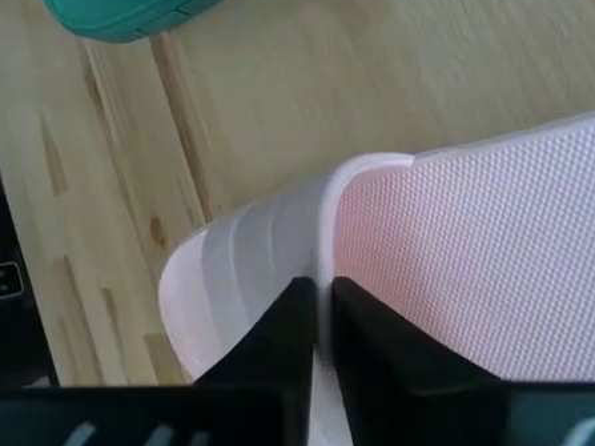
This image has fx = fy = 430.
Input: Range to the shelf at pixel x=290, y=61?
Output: approx. 36.8 cm
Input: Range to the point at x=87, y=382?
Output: approx. 53.0 cm
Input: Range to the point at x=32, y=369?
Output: approx. 59.2 cm
